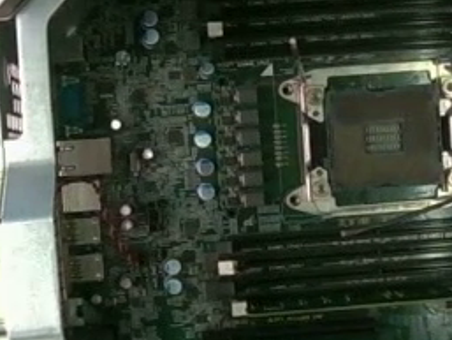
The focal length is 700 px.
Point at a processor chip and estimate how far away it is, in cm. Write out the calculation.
Pixel: (384, 133)
Edges: (329, 139), (439, 133)
Size in the image = sqrt((439 - 329)^2 + (139 - 133)^2) = 110 px
True size: about 5.7 cm
Depth = focal length * true size / size in the image = 700 * 5.7 / 110 = 36.3 cm
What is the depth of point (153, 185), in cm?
34.9
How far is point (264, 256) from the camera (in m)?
0.347
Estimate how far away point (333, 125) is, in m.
0.349
